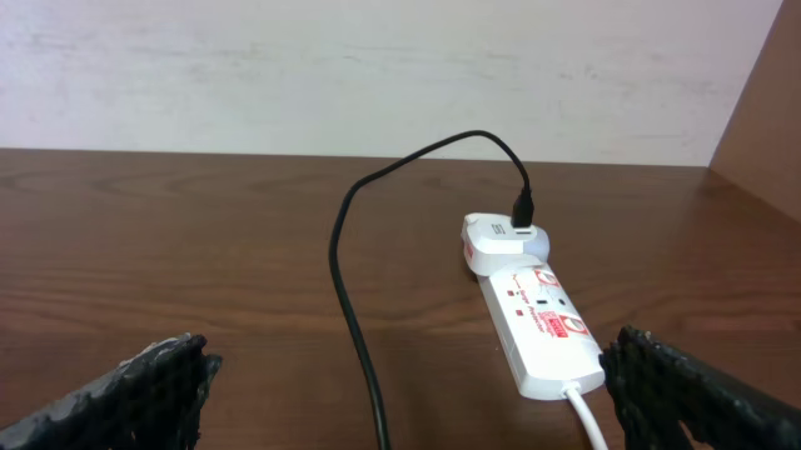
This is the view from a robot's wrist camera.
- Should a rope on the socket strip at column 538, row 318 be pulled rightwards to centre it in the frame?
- no
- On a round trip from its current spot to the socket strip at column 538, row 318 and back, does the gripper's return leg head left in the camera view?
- yes
